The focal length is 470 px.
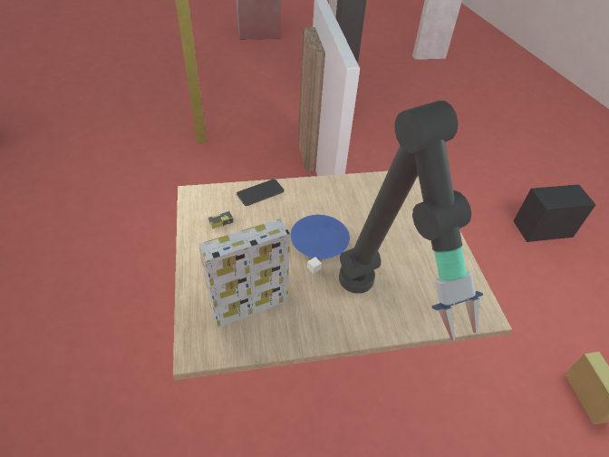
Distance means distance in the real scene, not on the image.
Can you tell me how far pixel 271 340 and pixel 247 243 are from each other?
1.012 ft

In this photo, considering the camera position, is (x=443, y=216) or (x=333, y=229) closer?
(x=443, y=216)

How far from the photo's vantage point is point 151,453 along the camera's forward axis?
186.8 cm

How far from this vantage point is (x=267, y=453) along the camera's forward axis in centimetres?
188.6

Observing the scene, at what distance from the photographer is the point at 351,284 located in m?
1.347

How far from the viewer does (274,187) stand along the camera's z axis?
165.4 centimetres

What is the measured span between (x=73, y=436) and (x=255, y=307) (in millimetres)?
1183

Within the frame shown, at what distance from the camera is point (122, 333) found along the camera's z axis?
2226 millimetres

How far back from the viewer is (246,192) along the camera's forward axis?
5.343ft

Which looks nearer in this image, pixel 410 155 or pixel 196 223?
pixel 410 155

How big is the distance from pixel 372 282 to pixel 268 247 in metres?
0.381

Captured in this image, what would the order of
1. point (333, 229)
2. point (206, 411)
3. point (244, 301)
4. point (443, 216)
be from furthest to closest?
1. point (206, 411)
2. point (333, 229)
3. point (244, 301)
4. point (443, 216)

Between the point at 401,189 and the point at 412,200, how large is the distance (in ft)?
2.188

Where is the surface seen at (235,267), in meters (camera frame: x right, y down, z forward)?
(-0.166, 0.095, 1.124)

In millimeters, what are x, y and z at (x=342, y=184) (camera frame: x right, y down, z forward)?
(137, -160, 1694)

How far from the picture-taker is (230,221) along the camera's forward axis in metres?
1.530

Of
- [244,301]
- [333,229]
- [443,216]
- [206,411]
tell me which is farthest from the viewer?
[206,411]

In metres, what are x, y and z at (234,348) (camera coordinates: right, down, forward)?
(-0.184, 0.316, 1.231)

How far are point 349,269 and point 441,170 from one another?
1.626ft

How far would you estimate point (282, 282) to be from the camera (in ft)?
4.128

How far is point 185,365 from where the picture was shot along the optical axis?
1.192 m

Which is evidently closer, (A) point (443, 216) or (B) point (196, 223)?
(A) point (443, 216)

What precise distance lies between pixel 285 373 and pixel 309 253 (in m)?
0.898
